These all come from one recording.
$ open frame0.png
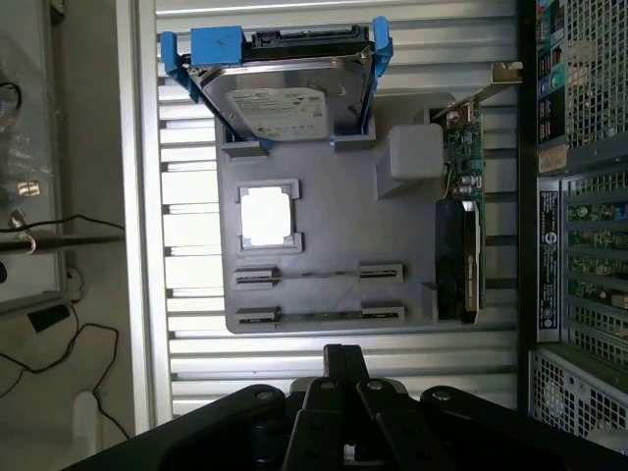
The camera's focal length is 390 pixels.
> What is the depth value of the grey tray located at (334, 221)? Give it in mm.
347 mm
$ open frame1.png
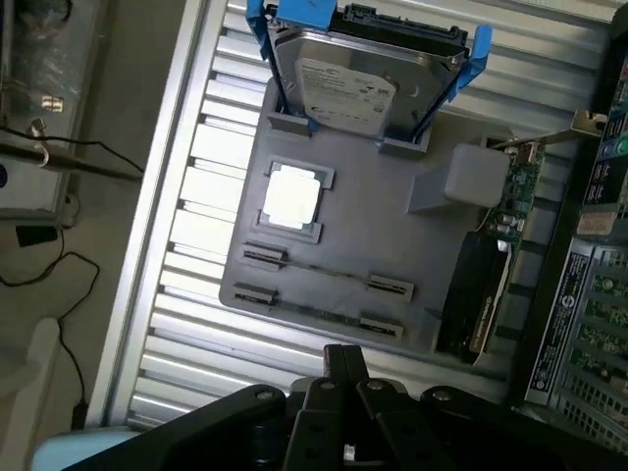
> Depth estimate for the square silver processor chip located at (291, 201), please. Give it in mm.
324 mm
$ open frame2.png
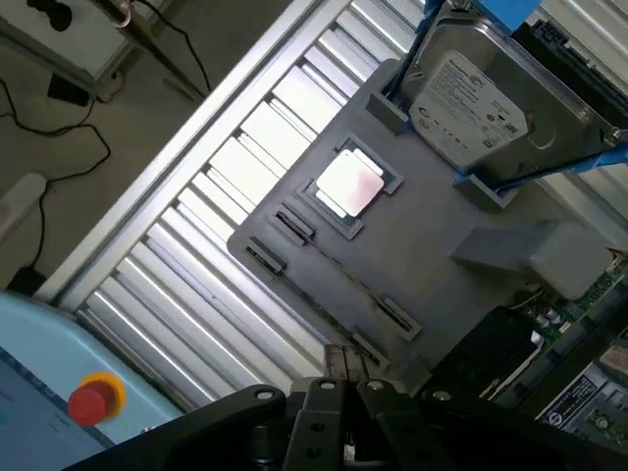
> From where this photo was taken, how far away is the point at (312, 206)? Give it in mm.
306 mm
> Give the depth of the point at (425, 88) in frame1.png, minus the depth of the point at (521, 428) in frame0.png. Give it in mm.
128 mm
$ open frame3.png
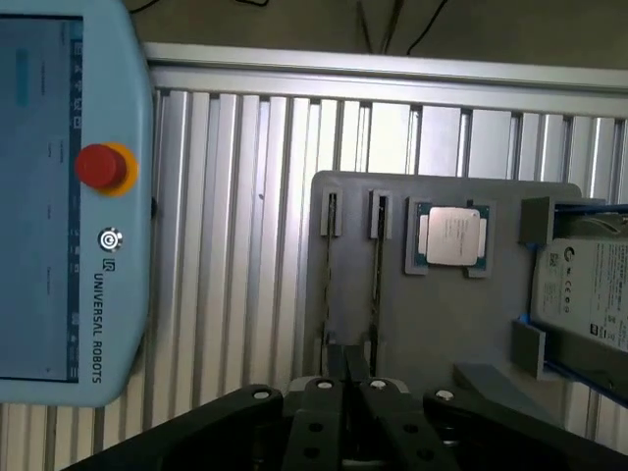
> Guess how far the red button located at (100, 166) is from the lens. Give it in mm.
249 mm
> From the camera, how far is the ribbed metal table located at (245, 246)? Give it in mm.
313 mm
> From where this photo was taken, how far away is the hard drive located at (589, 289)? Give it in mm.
231 mm
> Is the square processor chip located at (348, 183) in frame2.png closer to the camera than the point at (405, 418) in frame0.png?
nope
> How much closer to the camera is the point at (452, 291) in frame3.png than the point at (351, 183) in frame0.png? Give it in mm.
47 mm
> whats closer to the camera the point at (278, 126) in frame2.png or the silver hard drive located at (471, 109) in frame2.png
the silver hard drive located at (471, 109) in frame2.png
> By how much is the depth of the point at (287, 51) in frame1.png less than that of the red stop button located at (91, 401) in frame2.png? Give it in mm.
62 mm
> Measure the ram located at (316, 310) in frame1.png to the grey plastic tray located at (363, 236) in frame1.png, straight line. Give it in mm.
76 mm
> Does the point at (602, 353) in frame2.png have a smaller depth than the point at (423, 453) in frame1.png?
nope
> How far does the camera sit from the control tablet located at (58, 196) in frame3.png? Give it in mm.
275 mm
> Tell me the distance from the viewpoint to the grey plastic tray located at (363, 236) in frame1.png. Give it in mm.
334 mm
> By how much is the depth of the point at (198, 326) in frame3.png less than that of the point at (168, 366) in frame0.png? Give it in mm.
53 mm
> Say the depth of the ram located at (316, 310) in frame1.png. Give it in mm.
338 mm
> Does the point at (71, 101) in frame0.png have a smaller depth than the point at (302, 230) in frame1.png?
nope
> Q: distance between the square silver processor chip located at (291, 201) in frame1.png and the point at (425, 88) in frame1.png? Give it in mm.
145 mm
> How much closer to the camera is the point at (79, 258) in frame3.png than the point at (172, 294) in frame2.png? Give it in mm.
59 mm
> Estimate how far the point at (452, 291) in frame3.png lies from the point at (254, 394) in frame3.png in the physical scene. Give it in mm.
232 mm
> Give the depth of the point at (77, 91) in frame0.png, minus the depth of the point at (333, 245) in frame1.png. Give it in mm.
918 mm
